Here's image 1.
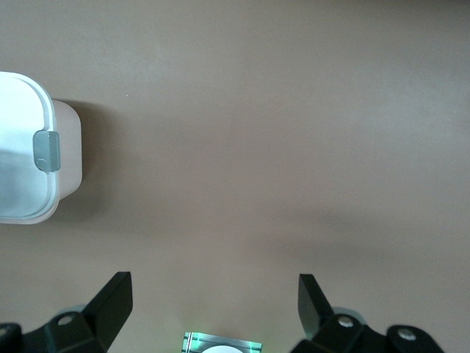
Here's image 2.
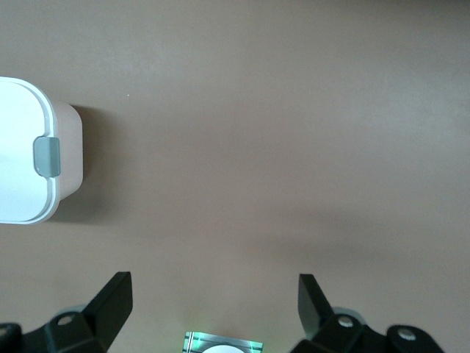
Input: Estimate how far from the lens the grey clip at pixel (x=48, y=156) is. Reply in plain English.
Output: In this image, the depth of the grey clip at pixel (x=48, y=156) is roughly 44.9 centimeters.
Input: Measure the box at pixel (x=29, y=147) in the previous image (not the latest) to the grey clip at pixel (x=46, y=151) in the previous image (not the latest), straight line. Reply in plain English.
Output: The real-world distance between the box at pixel (x=29, y=147) in the previous image (not the latest) and the grey clip at pixel (x=46, y=151) in the previous image (not the latest) is approximately 2.6 centimeters.
